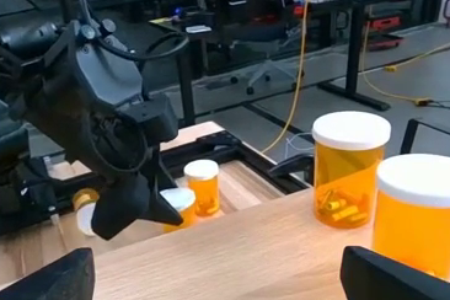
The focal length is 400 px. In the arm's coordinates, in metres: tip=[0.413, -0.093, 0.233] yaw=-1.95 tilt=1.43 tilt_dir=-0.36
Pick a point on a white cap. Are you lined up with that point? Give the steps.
White cap: pixel (433, 181)
Where the gripper would land if lowered straight down: below the image
Error right in the image ≈ 0.100 m
Error up in the image ≈ 0.078 m
Image right, in the arm's axes = (cos(yaw), sin(yaw)) = (cos(-1.95), sin(-1.95)) = (-0.370, -0.929)
Image up, in the arm's axes = (-sin(yaw), cos(yaw)) = (0.929, -0.370)
Move = error right × image right + error up × image up = 0.100 × (-0.370, -0.929) + 0.078 × (0.929, -0.370) = (0.035, -0.122) m
Goal = tip + move = (0.413, -0.093) + (0.035, -0.122) = (0.448, -0.215) m
Distance to move = √(0.035² + (-0.122)²) = 0.127 m
Lined up (within 0.02 m)? 0.127 ≥ 0.02, so no
